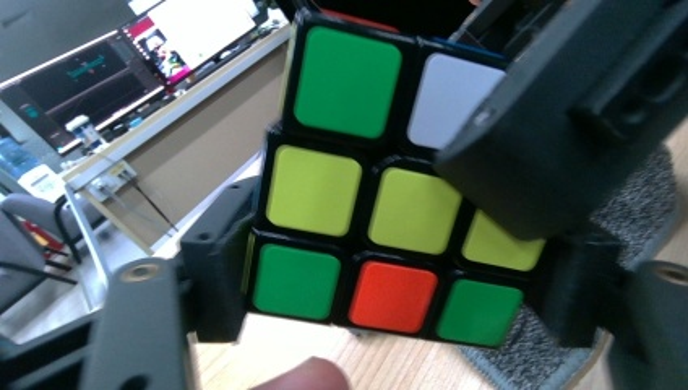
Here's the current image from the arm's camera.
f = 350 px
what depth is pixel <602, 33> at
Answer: It's about 61 mm away.
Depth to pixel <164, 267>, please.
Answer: That's 74 mm.
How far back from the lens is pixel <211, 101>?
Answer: It's about 1585 mm away.
